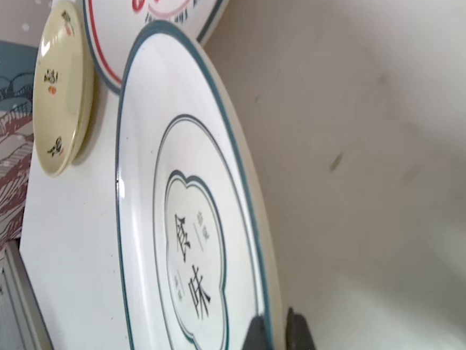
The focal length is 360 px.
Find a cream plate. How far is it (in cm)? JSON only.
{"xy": [64, 73], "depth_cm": 35.4}
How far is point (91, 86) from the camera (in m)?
0.29
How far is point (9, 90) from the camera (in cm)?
48.2
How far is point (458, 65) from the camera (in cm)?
10.1
